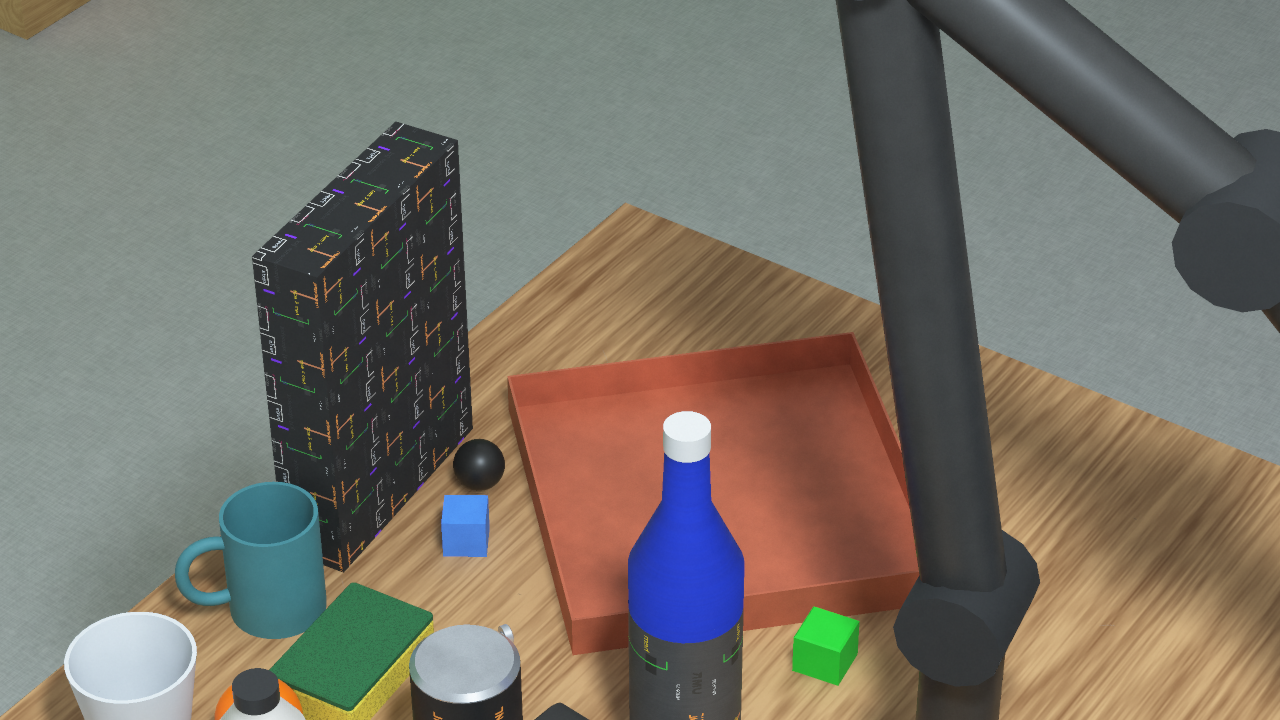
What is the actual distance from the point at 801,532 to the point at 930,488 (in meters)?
0.433

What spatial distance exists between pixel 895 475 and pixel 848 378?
0.123 metres

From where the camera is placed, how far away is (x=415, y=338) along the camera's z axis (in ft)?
7.118

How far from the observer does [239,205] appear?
13.330ft

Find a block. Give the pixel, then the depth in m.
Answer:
(465, 525), 2.171 m

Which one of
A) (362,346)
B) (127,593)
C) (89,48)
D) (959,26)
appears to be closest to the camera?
(959,26)

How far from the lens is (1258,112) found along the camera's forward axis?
166.69 inches

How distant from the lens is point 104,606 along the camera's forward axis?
3.427 metres

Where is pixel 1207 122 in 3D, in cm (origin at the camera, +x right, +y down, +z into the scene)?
(30.9, -12.9, 159.6)

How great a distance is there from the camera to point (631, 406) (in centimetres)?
232.4

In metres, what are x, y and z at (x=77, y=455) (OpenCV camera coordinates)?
(-0.699, 0.119, 3.643)

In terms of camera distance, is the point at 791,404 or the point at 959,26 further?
the point at 791,404

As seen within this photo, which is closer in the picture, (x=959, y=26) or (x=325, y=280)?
(x=959, y=26)

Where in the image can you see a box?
[368,336]

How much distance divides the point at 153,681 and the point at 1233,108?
2.570 metres

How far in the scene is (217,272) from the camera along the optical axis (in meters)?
3.941

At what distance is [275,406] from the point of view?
2.106 meters

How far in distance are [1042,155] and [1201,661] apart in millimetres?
2119

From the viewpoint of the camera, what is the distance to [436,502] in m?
2.239
